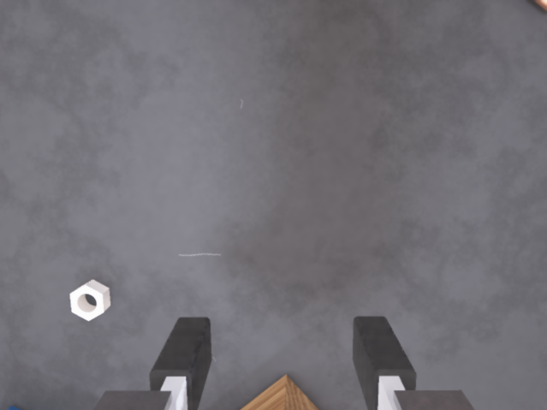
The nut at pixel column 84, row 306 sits 22.0 centimetres from the camera.
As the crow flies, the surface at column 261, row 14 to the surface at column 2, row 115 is 13.3 centimetres.
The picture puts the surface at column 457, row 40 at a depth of 19.2 centimetres.
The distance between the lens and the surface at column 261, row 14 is 19.5 centimetres.
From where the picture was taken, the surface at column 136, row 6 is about 19.7 centimetres away.
